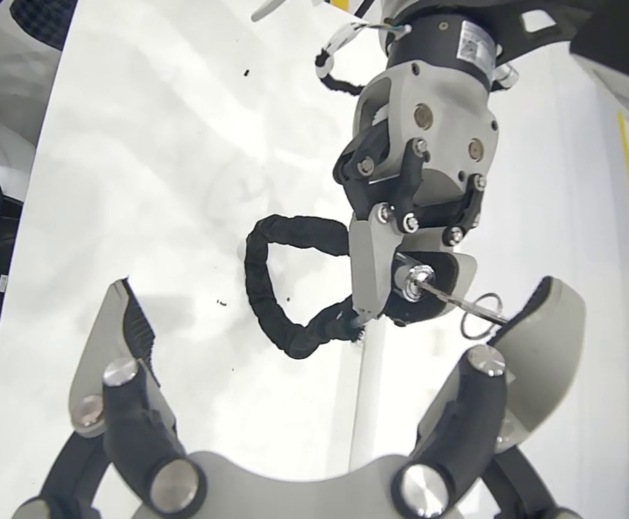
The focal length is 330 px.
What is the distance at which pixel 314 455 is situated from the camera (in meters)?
0.412

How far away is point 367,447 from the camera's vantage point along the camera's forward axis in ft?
1.356

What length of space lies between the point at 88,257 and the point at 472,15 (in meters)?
0.381

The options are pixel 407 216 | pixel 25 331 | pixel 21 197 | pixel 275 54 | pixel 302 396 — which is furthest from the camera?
pixel 21 197

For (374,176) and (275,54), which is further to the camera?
(275,54)

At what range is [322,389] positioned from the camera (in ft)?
1.406

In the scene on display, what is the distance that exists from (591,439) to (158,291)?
232.5cm

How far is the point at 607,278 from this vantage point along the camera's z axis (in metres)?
1.975

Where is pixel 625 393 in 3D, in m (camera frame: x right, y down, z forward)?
(1.917, 0.826, 1.890)

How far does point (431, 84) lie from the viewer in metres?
0.156

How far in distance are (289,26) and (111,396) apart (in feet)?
1.812

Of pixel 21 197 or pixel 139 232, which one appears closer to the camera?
pixel 139 232

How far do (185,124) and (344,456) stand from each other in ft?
1.537

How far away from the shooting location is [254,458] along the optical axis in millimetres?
381

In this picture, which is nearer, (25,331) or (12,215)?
(25,331)

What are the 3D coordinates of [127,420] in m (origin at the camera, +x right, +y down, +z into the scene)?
(-0.039, 0.034, 0.067)

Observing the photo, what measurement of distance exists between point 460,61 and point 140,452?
0.641 feet

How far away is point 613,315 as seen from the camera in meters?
1.939

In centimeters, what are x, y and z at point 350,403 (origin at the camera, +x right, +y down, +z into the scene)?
(4.7, 19.6, 44.3)

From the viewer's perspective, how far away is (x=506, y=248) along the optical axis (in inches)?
62.04

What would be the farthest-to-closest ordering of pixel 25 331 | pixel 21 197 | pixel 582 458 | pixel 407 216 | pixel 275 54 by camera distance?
1. pixel 582 458
2. pixel 21 197
3. pixel 275 54
4. pixel 25 331
5. pixel 407 216

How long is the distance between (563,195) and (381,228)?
226.5 centimetres

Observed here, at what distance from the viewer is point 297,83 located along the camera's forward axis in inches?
18.55
